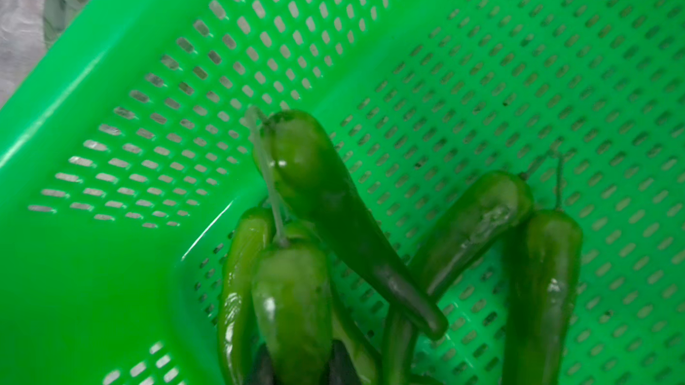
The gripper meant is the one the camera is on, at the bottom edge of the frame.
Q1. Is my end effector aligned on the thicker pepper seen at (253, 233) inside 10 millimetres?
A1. No.

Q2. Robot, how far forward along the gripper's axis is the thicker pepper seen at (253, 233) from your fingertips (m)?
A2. 0.060 metres.

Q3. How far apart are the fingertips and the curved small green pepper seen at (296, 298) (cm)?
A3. 3.3 centimetres.

